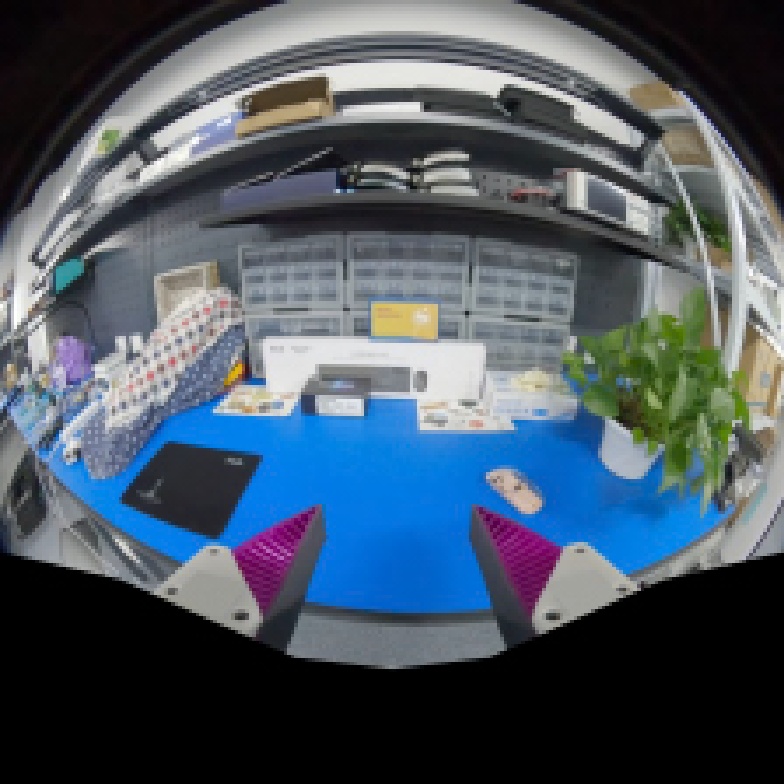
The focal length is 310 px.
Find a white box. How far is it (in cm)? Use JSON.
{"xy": [446, 369], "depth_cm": 69.9}
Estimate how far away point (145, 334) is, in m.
0.96
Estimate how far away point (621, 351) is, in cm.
44.8
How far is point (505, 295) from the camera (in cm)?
67.7
